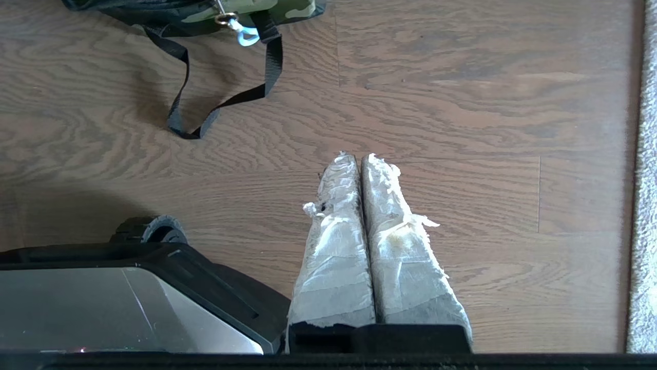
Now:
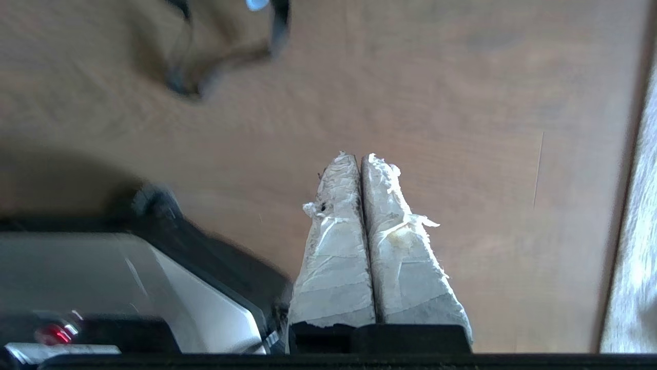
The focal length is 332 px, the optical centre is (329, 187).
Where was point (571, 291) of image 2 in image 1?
[586, 319]
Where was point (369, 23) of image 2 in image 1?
[360, 61]
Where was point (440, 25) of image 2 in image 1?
[429, 59]
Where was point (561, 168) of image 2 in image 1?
[562, 192]
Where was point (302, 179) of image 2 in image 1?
[301, 213]
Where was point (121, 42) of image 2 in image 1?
[125, 89]
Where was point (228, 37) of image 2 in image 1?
[228, 84]
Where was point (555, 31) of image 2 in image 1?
[542, 59]
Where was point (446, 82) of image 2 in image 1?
[438, 113]
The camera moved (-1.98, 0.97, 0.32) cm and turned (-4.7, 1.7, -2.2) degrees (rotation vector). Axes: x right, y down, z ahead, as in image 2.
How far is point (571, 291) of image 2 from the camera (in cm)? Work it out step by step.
Same point in image 1: (586, 319)
Lens distortion: small
Without the rotation = (586, 319) rotated by (4.7, -1.7, 2.2) degrees = (559, 295)
Shift in x = 559 - 571 = -12 px
Pixels from centre = 559 - 329 = 230 px
Depth = (focal length * move right - pixels from centre * move ahead) / shift = (332 * (-1.98) - 230 * 0.32) / (-12) = (-657.36 - 73.6) / (-12) = -730.96 / (-12) = 60.9 cm
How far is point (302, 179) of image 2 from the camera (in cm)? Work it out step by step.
Same point in image 1: (301, 213)
Lens distortion: small
Without the rotation = (301, 213) rotated by (4.7, -1.7, 2.2) degrees = (291, 184)
Shift in x = 291 - 302 = -11 px
Pixels from centre = 291 - 329 = -38 px
Depth = (focal length * move right - pixels from centre * move ahead) / shift = (332 * (-1.98) - (-38) * 0.32) / (-11) = (-657.36 - (-12.16)) / (-11) = -645.2 / (-11) = 58.7 cm
